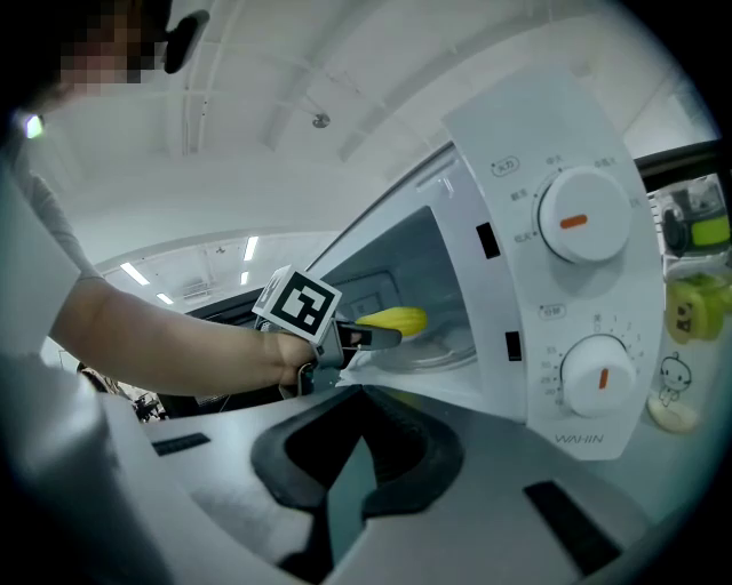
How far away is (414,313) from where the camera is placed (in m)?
0.276

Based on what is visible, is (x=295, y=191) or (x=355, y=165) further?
(x=355, y=165)

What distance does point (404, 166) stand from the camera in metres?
3.544

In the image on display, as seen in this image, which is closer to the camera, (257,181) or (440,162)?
(440,162)

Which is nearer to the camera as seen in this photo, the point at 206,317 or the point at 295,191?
the point at 206,317

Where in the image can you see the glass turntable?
(442, 349)

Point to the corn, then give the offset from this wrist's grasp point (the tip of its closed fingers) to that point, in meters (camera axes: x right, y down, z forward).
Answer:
[396, 322], offset (0.054, -0.011, 0.161)

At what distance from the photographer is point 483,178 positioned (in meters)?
0.071

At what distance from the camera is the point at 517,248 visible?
2.69 inches

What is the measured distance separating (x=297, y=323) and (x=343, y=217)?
298.2cm

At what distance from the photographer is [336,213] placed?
2718 millimetres

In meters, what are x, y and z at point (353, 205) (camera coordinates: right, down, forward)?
(-0.231, -1.725, 3.042)

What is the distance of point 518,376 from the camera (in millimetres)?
97

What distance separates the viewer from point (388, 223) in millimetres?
154

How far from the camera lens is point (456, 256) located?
0.387ft

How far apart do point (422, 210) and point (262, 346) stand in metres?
0.221

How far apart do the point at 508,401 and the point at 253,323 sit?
0.382m

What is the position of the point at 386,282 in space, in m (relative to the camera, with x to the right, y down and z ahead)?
(0.057, -0.038, 0.492)

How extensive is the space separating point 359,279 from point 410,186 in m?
0.332
